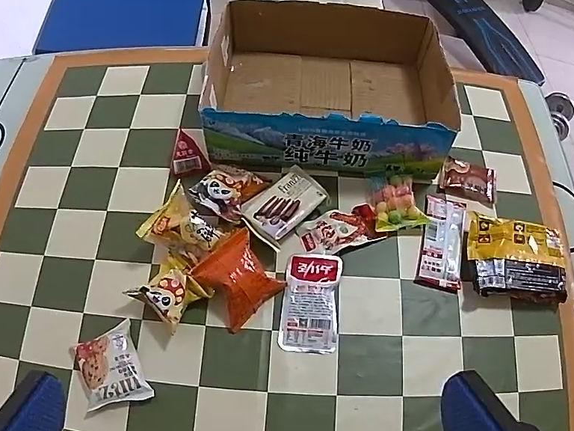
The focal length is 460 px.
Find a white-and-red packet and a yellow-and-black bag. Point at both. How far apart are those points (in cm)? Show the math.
White-and-red packet: pixel (309, 303), depth ≈ 53.9 cm
Yellow-and-black bag: pixel (517, 258), depth ≈ 51.2 cm
Difference in the image plane ≈ 27.6 cm
Depth difference = 53.9 − 51.2 = 2.7 cm
Straight-line distance = √(difference in the image plane² + depth difference²) = √(27.6² + 2.7²) = 27.7 cm
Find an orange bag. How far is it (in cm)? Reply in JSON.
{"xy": [240, 280], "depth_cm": 51.0}
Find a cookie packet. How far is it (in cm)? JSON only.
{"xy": [110, 367], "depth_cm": 49.2}
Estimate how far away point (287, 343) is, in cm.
52.0
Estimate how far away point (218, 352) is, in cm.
51.8
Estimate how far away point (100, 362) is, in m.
0.494
